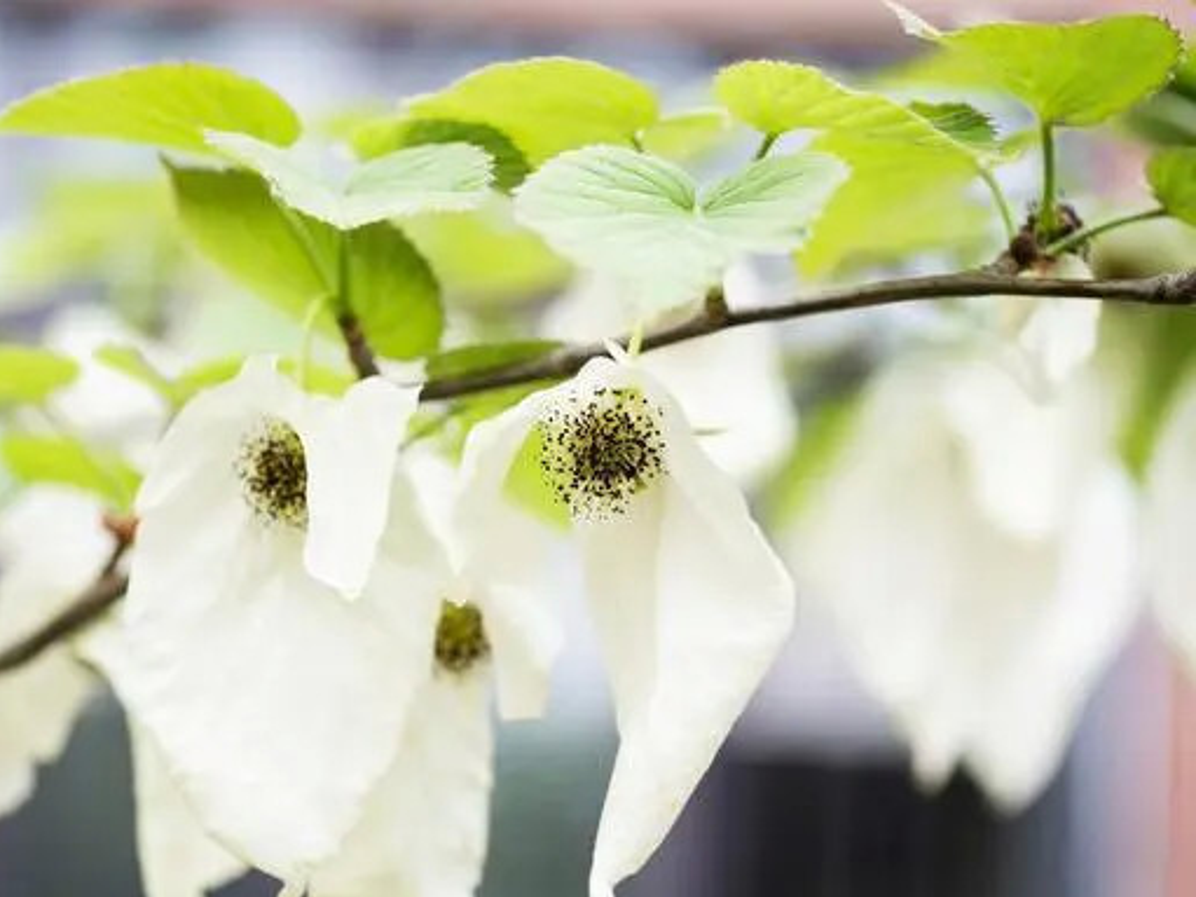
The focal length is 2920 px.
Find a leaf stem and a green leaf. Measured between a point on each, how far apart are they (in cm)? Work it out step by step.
Leaf stem: at (1101, 230), depth ~ 52.7 cm
Green leaf: at (670, 218), depth ~ 46.0 cm
Offset in the image plane ~ 8.3 cm
Depth offset = 52.7 - 46.0 = 6.7 cm
Total distance = sqrt(offset in the image plane**2 + depth offset**2) = sqrt(8.3**2 + 6.7**2) = 10.7 cm
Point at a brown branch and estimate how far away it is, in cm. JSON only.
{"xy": [836, 300], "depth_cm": 50.6}
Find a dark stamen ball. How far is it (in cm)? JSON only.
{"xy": [602, 450], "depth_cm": 49.2}
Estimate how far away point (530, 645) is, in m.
0.55
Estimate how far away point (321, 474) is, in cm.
49.4
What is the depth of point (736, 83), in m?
0.49
